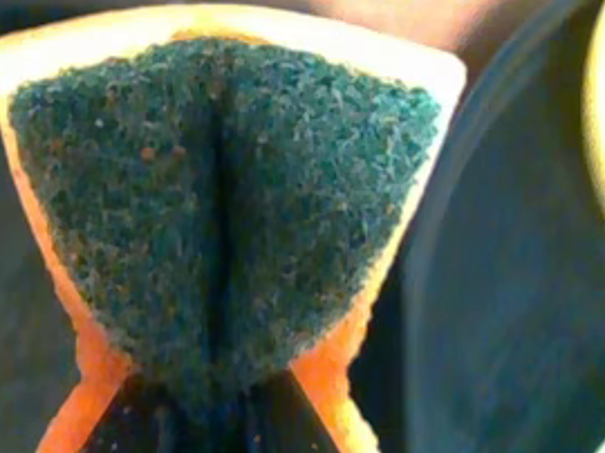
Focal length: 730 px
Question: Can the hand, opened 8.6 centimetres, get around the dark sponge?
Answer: Yes

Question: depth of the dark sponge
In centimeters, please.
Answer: Around 8.3 centimetres

